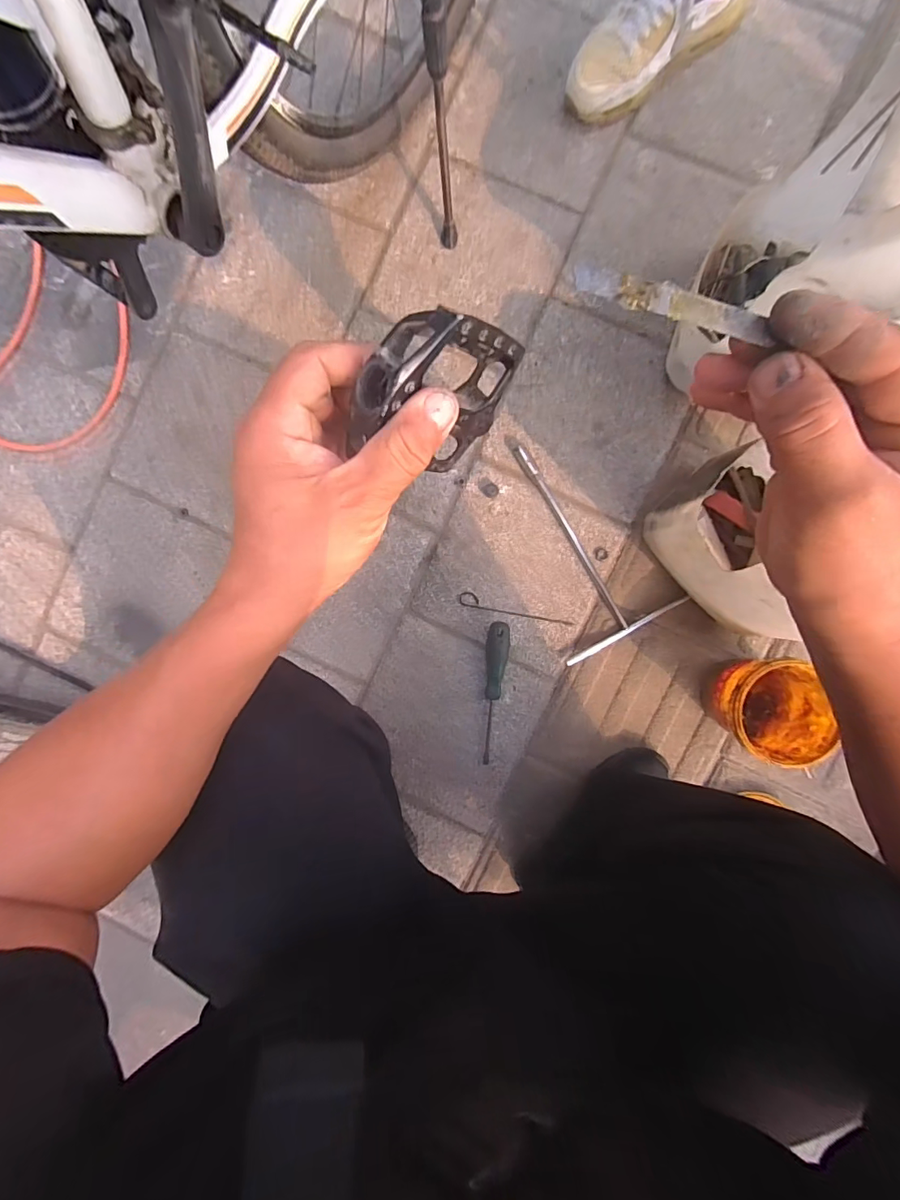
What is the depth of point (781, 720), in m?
0.577
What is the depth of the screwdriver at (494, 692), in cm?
69.6
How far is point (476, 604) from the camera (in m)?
0.706
